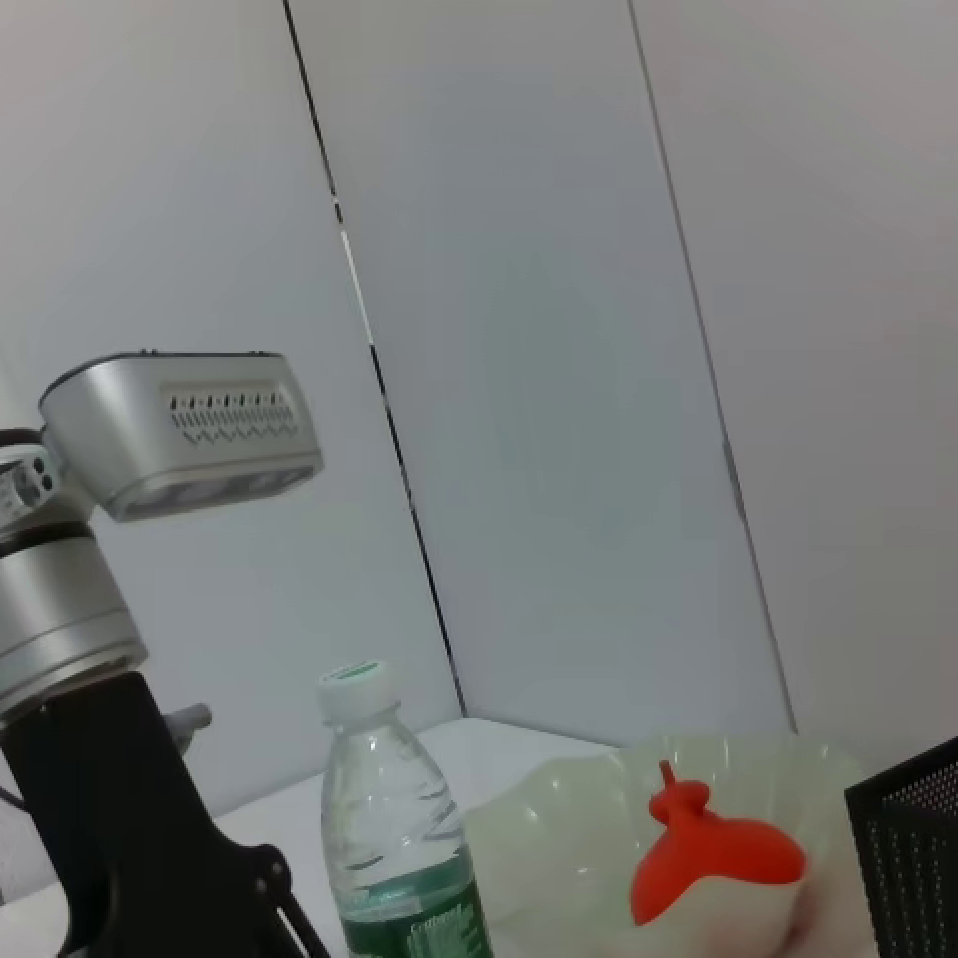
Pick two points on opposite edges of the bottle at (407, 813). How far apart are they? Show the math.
Actual size ~ 5.6 cm
Opposite edges: (323, 833), (454, 803)
Apparent size = sqrt((454 - 323)**2 + (833 - 803)**2) = 134 px
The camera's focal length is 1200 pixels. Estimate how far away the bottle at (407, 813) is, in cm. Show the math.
Distance from the camera = focal length * actual size / apparent size = 1200 * 5.6 / 134 = 50.1 cm
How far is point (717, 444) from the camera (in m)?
0.72
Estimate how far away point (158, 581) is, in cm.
96.0
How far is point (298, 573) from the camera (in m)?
1.02
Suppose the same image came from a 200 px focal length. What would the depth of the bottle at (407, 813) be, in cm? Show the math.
Distance from the camera = focal length * actual size / apparent size = 200 * 5.6 / 134 = 8.4 cm
